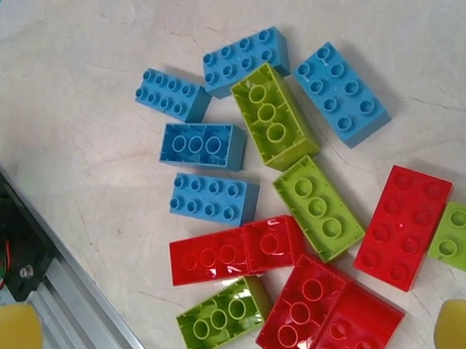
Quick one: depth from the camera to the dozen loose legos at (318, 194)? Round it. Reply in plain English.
About 26 cm from the camera.
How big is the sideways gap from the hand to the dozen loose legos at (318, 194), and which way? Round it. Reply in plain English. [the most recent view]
5 cm to the right.
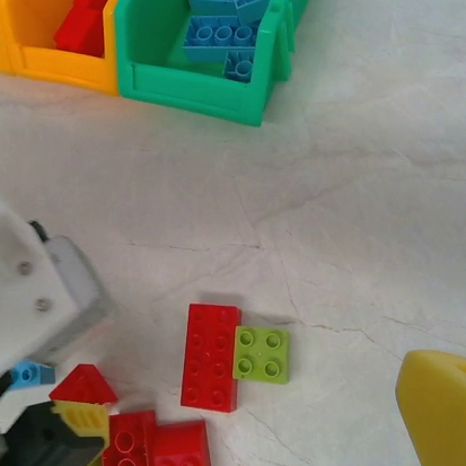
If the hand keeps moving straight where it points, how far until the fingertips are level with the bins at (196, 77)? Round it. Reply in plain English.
About 26 cm.
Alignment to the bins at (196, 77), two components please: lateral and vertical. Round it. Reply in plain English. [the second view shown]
2 cm to the right and 2 cm up, then it's aligned.
